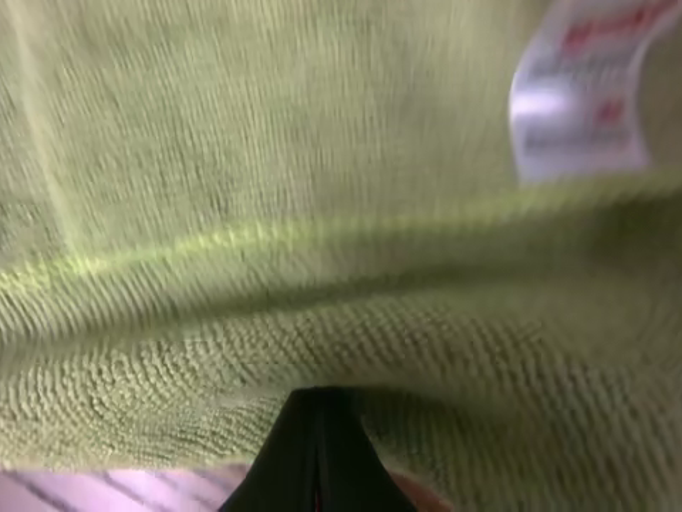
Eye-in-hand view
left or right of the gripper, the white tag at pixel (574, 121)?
right
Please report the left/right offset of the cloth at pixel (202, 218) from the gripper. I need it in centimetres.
left 2.3
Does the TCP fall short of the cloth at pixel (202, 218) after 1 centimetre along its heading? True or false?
True
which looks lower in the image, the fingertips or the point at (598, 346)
The fingertips
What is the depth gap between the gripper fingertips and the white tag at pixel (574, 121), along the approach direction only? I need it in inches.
0.6
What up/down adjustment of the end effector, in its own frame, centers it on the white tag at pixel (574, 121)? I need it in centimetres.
up 5.8
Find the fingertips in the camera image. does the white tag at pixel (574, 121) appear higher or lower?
Higher
